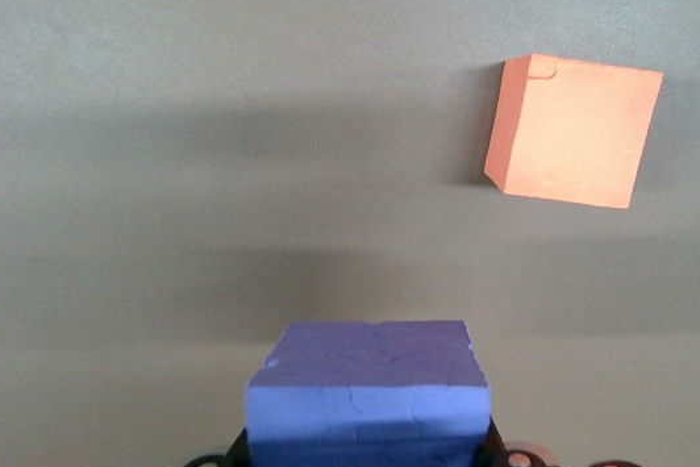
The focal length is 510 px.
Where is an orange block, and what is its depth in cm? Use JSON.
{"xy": [573, 119], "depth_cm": 22.3}
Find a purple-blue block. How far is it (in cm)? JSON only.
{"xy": [369, 415], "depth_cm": 11.9}
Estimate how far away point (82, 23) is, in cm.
27.3
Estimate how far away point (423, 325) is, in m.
0.16
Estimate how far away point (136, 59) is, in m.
0.28
